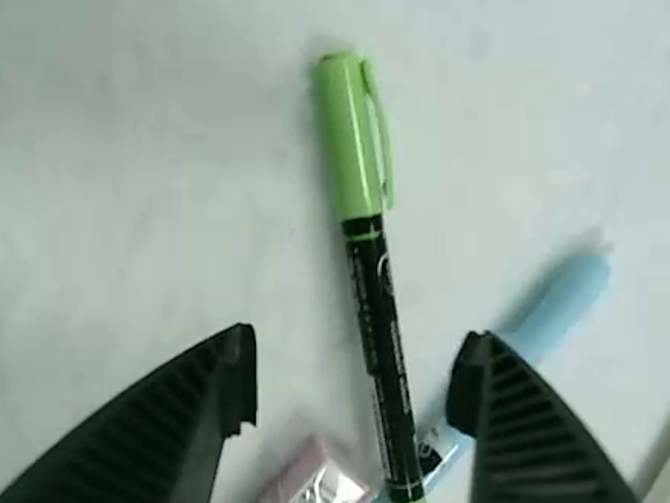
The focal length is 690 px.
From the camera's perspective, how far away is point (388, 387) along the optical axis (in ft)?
0.626

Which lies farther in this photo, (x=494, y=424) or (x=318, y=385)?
(x=318, y=385)

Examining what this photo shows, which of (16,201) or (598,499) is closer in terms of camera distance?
(598,499)

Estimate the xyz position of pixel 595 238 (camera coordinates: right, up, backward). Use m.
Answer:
(0.074, 0.004, -0.206)

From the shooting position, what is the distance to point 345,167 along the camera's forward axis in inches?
7.16

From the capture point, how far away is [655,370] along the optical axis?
0.217 m

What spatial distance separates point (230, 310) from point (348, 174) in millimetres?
50

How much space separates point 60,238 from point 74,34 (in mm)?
53

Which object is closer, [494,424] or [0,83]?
[494,424]

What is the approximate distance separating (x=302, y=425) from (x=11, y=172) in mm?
107

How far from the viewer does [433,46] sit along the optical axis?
18.9 cm

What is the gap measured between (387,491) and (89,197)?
11.7 centimetres

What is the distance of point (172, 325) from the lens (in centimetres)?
19.0

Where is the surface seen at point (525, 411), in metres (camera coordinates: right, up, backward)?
(0.028, -0.024, -0.107)

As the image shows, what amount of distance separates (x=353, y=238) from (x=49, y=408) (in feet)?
0.316

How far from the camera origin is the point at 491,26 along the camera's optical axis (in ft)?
0.624

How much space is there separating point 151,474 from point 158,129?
0.108 metres

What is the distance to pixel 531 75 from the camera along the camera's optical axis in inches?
7.66

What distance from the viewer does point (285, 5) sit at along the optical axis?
180mm

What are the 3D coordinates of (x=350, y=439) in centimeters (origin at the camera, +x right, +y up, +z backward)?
(0.4, -5.5, -20.4)

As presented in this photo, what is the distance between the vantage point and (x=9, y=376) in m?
0.185
